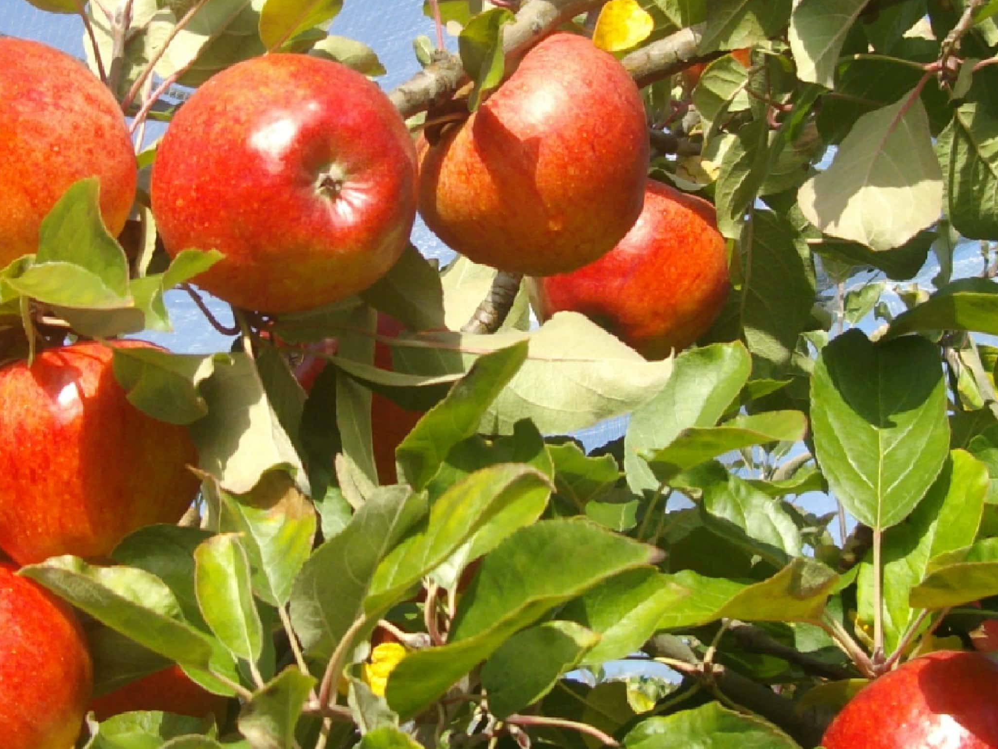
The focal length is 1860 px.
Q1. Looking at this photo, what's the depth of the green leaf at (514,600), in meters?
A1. ~0.533 meters

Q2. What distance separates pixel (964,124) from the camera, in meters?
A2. ~0.799 meters

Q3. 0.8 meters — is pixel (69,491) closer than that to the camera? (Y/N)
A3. Y

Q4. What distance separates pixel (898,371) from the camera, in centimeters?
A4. ~71.9 centimeters

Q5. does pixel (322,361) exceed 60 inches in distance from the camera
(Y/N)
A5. N

